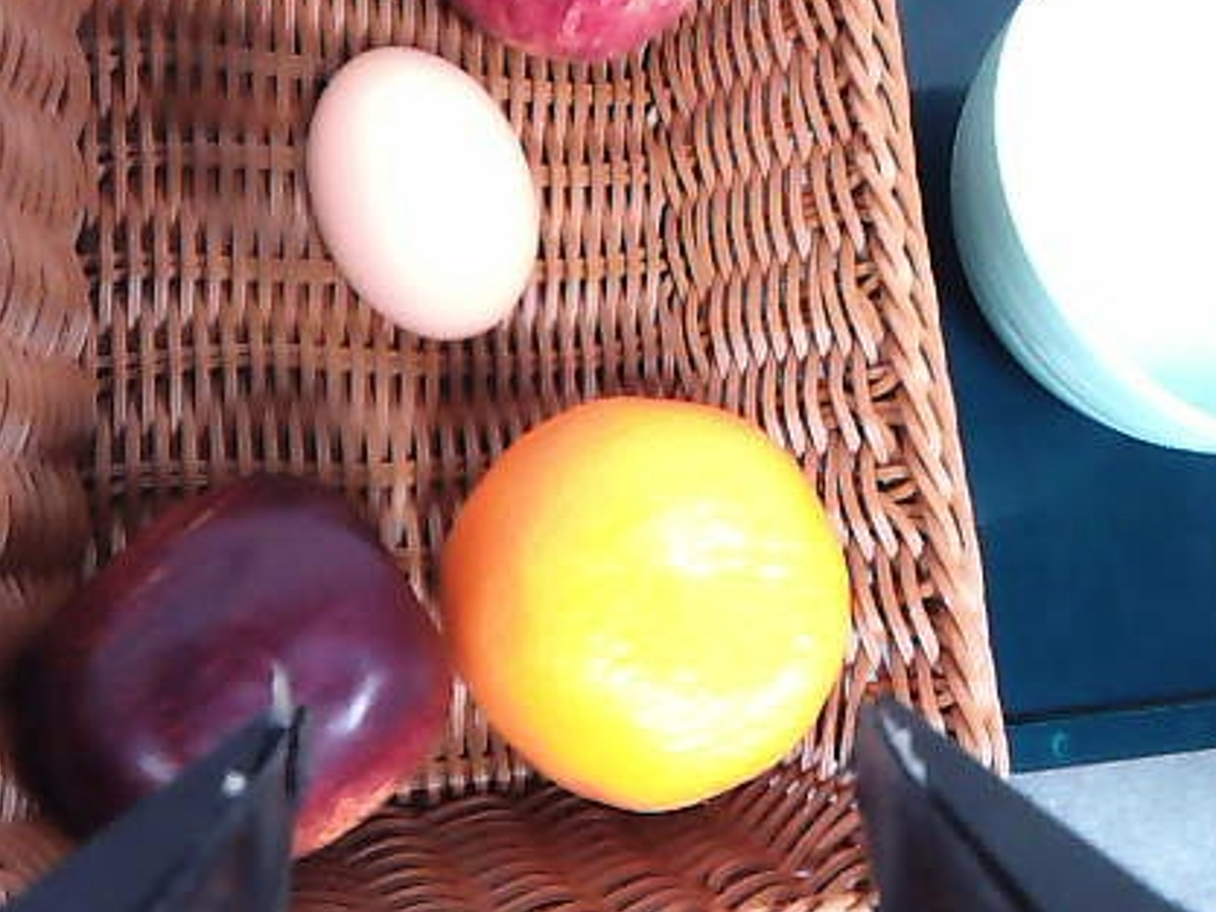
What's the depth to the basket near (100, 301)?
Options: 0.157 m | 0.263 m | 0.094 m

0.263 m

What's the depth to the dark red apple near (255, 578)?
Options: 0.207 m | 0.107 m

0.207 m

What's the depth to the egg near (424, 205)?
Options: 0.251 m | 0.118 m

0.251 m

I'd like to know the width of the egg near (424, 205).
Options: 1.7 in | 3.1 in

1.7 in

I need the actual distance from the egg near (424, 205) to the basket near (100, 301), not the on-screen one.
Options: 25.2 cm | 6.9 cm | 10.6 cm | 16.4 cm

6.9 cm

